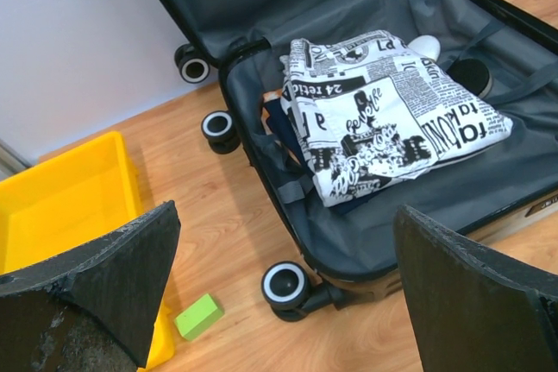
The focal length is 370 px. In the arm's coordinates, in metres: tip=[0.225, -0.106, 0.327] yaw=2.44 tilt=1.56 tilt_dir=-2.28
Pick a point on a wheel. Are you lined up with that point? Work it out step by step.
Wheel: at (285, 281)
Spot straight below the gripper: (349, 368)
Error right in the picture ~ -0.059 m
Error up in the picture ~ 0.081 m
Picture right, in the arm's axes = (cos(yaw), sin(yaw)) = (cos(2.44), sin(2.44)) = (-0.764, 0.645)
Picture up, in the arm's axes = (-sin(yaw), cos(yaw)) = (-0.645, -0.764)
Move = error right * picture right + error up * picture up = -0.059 * (-0.764, 0.645) + 0.081 * (-0.645, -0.764) = (-0.007, -0.100) m
New position = tip + move = (0.225, -0.106) + (-0.007, -0.100) = (0.218, -0.206) m
Length of the move = sqrt((-0.007)**2 + (-0.100)**2) = 0.100 m
Lined up (within 0.02 m)? 0.100 >= 0.02, so no
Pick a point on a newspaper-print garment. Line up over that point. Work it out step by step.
Newspaper-print garment: at (387, 121)
Spot straight below the gripper: (349, 368)
Error right in the picture ~ 0.079 m
Error up in the picture ~ 0.250 m
Picture right, in the arm's axes = (cos(yaw), sin(yaw)) = (cos(2.44), sin(2.44)) = (-0.764, 0.645)
Picture up, in the arm's axes = (-sin(yaw), cos(yaw)) = (-0.645, -0.764)
Move = error right * picture right + error up * picture up = 0.079 * (-0.764, 0.645) + 0.250 * (-0.645, -0.764) = (-0.222, -0.140) m
New position = tip + move = (0.225, -0.106) + (-0.222, -0.140) = (0.003, -0.246) m
Length of the move = sqrt((-0.222)**2 + (-0.140)**2) = 0.262 m
Lined up before moving (within 0.02 m)? 0.262 >= 0.02, so no
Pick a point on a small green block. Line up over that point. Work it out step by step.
Small green block: at (199, 316)
Spot straight below the gripper: (349, 368)
Error right in the picture ~ -0.166 m
Error up in the picture ~ 0.056 m
Picture right, in the arm's axes = (cos(yaw), sin(yaw)) = (cos(2.44), sin(2.44)) = (-0.764, 0.645)
Picture up, in the arm's axes = (-sin(yaw), cos(yaw)) = (-0.645, -0.764)
Move = error right * picture right + error up * picture up = -0.166 * (-0.764, 0.645) + 0.056 * (-0.645, -0.764) = (0.091, -0.150) m
New position = tip + move = (0.225, -0.106) + (0.091, -0.150) = (0.316, -0.256) m
Length of the move = sqrt(0.091**2 + (-0.150)**2) = 0.175 m
Lined up before moving (within 0.02 m)? 0.175 >= 0.02, so no
